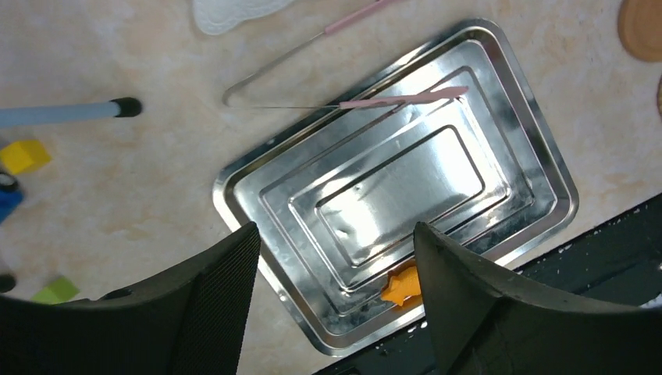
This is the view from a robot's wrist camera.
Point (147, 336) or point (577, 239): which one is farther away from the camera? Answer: point (577, 239)
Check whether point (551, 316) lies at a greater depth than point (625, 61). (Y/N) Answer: N
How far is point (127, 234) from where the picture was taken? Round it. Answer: 37 cm
